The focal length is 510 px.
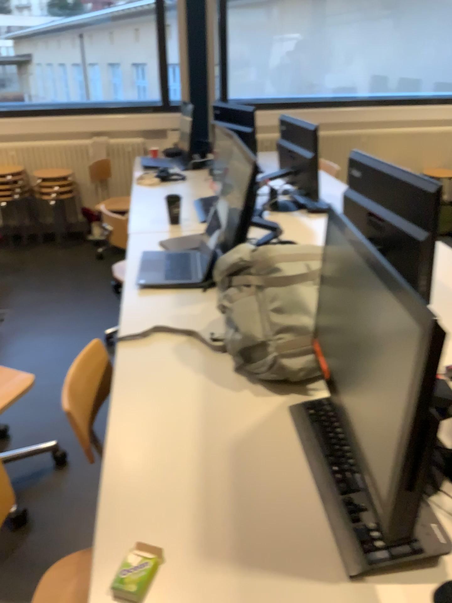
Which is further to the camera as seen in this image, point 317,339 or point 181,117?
point 181,117

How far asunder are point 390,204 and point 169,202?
1.37 m

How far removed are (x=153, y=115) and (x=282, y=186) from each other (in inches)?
79.1

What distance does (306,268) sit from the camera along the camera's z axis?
1.39 m

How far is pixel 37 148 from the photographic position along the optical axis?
449cm

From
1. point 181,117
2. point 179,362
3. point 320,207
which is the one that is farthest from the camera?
point 181,117

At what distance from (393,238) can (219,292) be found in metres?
0.58

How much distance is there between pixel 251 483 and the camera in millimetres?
1009

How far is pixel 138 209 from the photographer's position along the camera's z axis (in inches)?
110

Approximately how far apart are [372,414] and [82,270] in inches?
139

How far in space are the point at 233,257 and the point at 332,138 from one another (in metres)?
3.85

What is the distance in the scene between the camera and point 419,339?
67 centimetres

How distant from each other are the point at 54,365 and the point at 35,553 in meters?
1.20

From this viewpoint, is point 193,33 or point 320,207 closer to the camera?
point 320,207

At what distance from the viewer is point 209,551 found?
0.87 metres

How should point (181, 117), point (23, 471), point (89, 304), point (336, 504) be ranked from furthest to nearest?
1. point (181, 117)
2. point (89, 304)
3. point (23, 471)
4. point (336, 504)

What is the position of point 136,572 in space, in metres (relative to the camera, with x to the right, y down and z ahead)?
(-0.14, 0.45, 0.82)

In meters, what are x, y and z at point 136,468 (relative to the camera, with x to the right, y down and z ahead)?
(-0.18, 0.36, 1.05)

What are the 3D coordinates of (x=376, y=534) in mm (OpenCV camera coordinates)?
(250, 395, 835)

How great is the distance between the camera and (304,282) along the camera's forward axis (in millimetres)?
1368

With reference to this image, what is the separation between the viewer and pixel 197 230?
2.57 meters

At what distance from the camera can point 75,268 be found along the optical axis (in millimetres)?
4078

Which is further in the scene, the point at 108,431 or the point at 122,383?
the point at 122,383
